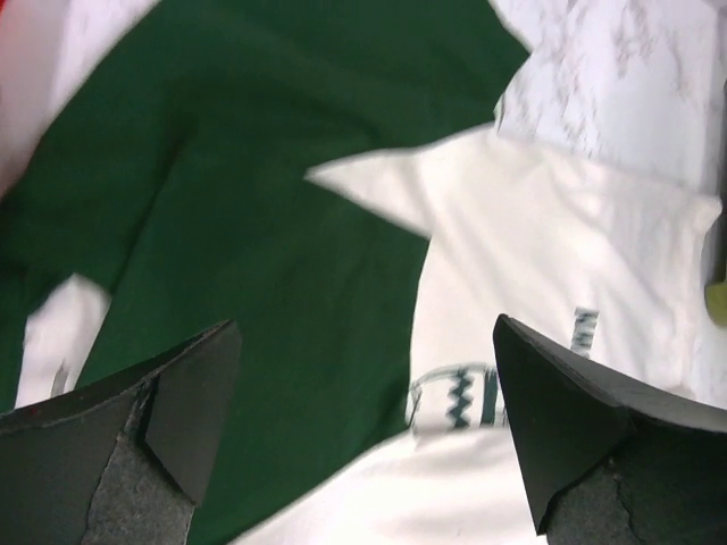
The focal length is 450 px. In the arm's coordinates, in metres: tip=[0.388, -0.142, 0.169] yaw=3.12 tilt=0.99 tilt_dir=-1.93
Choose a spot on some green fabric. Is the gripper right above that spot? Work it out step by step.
Green fabric: pixel (163, 190)
Where the gripper would land: (261, 310)
Gap right in the image ≈ -0.059 m
Gap up in the image ≈ 0.071 m
Image right, in the arm's axes = (cos(yaw), sin(yaw)) = (cos(3.12), sin(3.12)) = (-1.000, 0.022)
Image up, in the arm's axes = (-sin(yaw), cos(yaw)) = (-0.022, -1.000)
Move = gap right × image right + gap up × image up = -0.059 × (-1.000, 0.022) + 0.071 × (-0.022, -1.000) = (0.057, -0.072) m
Goal = tip + move = (0.388, -0.142) + (0.057, -0.072) = (0.445, -0.214) m
Distance to move = √(0.057² + (-0.072)²) = 0.092 m
Lined up (within 0.02 m)? 0.092 ≥ 0.02, so no
